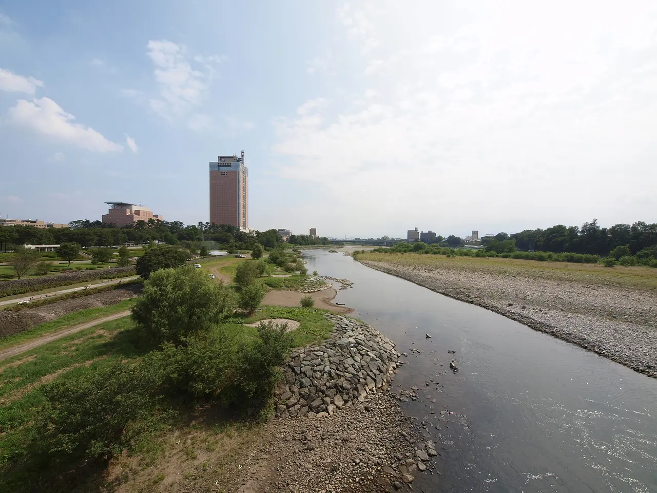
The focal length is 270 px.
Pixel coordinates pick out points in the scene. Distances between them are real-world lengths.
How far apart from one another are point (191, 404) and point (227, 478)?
3.94 m

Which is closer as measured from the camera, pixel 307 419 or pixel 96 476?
pixel 96 476

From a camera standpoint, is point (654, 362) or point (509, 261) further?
point (509, 261)

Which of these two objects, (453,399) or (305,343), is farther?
(305,343)

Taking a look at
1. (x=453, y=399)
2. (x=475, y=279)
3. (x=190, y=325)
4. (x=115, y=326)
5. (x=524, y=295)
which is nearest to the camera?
(x=453, y=399)

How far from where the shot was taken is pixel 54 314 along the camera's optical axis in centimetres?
1997

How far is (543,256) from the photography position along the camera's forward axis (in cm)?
7100

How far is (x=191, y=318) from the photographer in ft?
50.0

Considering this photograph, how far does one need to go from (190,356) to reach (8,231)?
243 ft

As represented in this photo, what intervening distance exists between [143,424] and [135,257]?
55.4 metres

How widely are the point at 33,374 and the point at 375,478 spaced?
49.3 ft

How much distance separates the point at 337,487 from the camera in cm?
802

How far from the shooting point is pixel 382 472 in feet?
28.4

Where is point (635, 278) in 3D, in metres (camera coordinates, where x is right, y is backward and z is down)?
(46.54, -40.62, 4.78)

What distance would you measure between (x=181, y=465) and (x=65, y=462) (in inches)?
119

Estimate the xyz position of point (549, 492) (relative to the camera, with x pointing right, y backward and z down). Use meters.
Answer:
(6.88, -8.33, 7.63)

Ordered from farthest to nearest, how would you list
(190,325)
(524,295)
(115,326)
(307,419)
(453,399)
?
(524,295) > (115,326) > (190,325) > (453,399) > (307,419)

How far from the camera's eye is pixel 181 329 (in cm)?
1484

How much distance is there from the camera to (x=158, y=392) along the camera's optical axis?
37.0ft

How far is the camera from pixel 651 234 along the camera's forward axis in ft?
218

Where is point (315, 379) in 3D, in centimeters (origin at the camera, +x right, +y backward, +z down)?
(-60, -1275, 633)

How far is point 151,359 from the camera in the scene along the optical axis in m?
10.6

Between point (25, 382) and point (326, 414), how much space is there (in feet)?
41.6
